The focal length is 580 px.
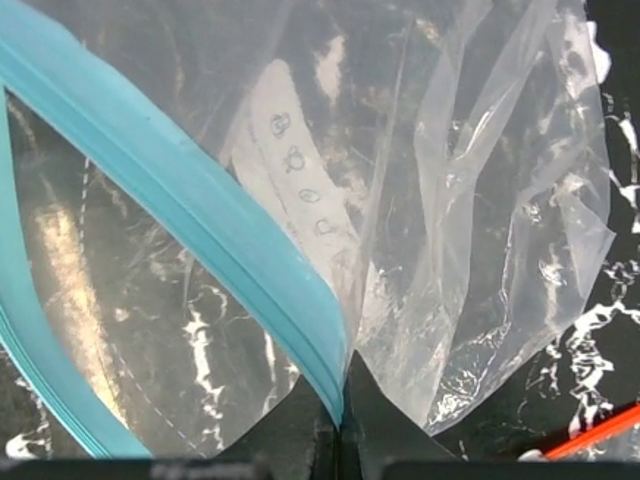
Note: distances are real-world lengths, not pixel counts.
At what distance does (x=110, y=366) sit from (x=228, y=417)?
0.216 ft

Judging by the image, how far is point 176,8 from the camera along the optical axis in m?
0.278

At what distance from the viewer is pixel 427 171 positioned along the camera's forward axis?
29.1cm

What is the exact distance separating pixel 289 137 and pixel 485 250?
116 millimetres

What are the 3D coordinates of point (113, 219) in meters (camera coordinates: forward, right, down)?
(0.283, -0.099, -0.009)

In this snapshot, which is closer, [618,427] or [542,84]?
[542,84]

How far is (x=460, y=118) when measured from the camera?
0.286 meters

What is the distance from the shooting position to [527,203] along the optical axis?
0.296 metres

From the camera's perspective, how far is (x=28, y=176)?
0.913 ft

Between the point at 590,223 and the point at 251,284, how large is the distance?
0.825 ft

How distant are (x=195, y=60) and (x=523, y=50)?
0.157m

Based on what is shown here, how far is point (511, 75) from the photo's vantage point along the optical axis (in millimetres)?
283

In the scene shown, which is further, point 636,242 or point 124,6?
point 636,242

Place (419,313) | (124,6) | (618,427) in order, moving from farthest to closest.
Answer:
(618,427)
(419,313)
(124,6)

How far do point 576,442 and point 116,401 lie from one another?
10.28 inches

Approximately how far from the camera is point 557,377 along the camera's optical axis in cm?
31.7

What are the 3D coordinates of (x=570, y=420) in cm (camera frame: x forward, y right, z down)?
(32.4, 14.7, 10.6)

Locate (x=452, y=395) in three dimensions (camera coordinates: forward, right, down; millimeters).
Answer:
(313, 74, 87)

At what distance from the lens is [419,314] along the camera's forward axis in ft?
0.996

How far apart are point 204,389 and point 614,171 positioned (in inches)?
9.54

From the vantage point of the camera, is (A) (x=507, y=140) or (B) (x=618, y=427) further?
(B) (x=618, y=427)

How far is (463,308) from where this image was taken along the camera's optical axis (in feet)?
0.997

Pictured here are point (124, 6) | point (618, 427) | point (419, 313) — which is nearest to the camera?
point (124, 6)
